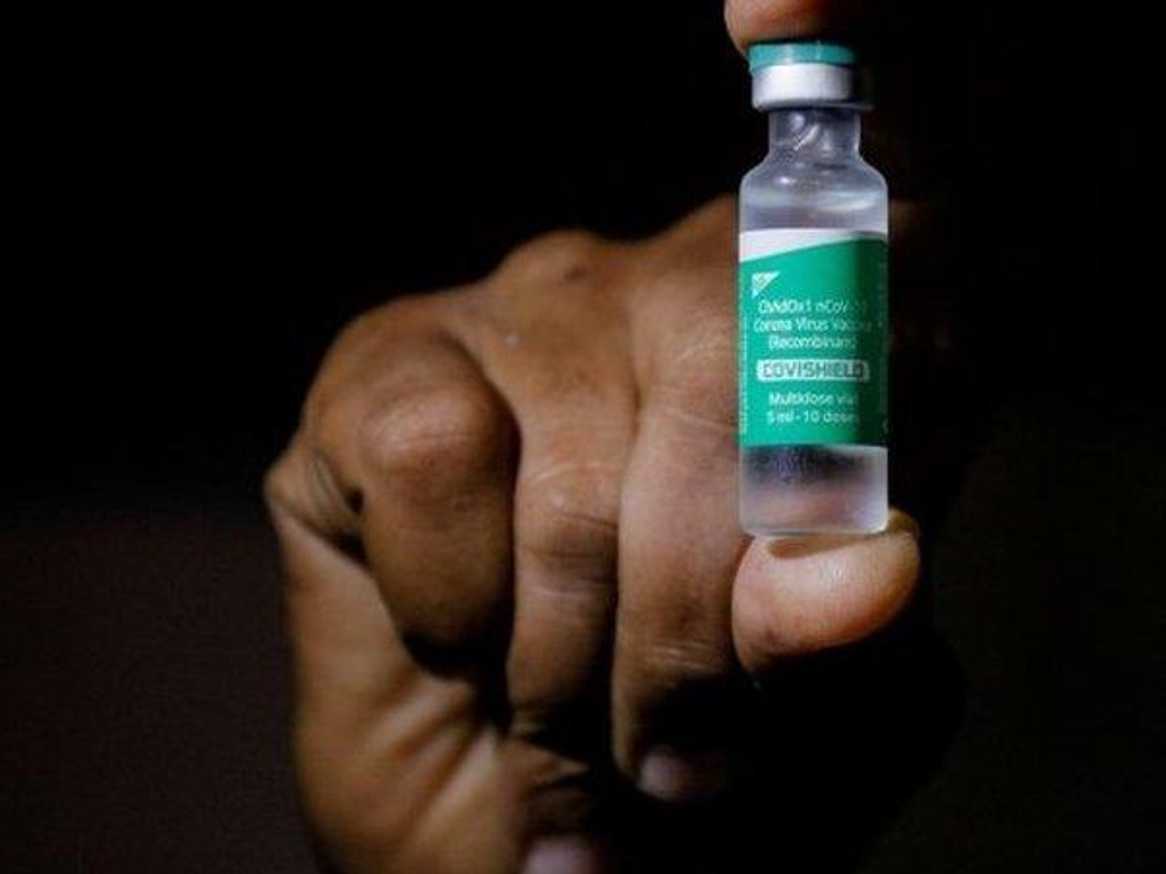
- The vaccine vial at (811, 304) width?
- 18 millimeters.
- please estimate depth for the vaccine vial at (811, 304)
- 337 millimeters.
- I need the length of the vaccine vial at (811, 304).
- 60 millimeters.
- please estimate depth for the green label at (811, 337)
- 337 millimeters.
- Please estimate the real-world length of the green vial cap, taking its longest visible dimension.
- 13 millimeters.
